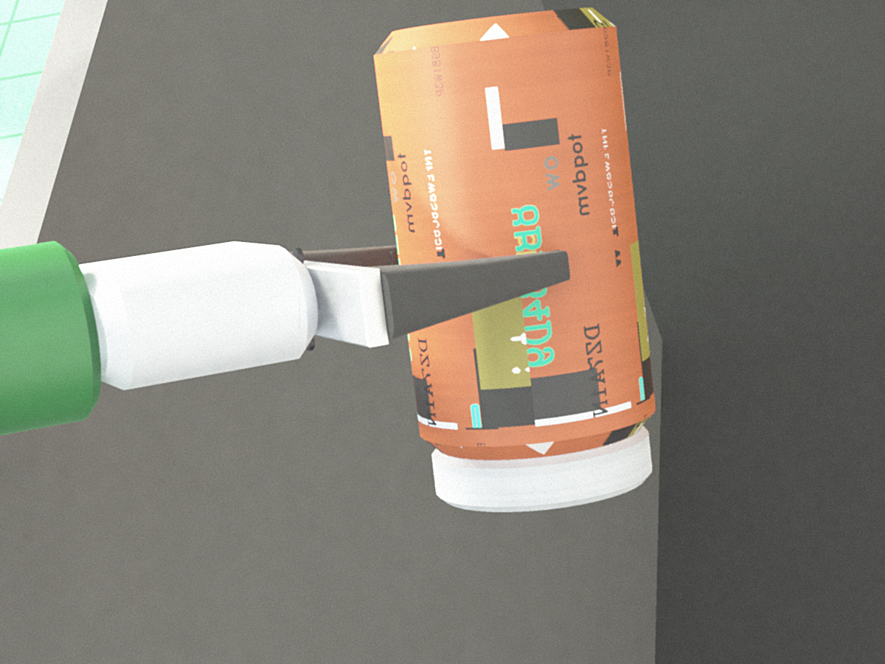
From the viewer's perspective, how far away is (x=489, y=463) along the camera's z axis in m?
0.51

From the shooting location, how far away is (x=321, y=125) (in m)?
0.93

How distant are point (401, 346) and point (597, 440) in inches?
19.88

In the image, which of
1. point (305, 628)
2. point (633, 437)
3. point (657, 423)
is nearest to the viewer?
point (633, 437)

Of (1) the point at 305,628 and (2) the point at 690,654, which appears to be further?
(2) the point at 690,654

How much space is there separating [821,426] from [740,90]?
450mm

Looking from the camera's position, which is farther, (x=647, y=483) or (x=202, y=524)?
(x=647, y=483)

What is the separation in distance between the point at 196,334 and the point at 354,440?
0.47 meters

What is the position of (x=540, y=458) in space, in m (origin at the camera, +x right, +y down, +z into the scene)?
(0.028, 0.035, 0.508)

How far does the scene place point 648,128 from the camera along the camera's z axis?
1959mm

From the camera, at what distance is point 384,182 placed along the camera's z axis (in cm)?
101.4

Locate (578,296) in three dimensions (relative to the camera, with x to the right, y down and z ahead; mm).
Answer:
(37, -10, 501)

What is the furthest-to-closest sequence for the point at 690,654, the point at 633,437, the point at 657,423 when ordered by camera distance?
1. the point at 657,423
2. the point at 690,654
3. the point at 633,437

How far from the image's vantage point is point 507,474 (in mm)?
509

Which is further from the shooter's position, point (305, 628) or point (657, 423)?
point (657, 423)

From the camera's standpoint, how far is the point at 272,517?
0.81 meters

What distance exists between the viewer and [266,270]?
1.535 ft

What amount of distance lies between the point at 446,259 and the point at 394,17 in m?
0.59

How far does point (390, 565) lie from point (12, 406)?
1.685 feet

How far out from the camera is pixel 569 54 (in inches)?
19.47

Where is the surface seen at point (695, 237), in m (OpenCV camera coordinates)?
(0.257, -0.096, 1.847)

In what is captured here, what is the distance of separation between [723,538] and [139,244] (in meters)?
1.01

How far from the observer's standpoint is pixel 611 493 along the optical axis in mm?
514
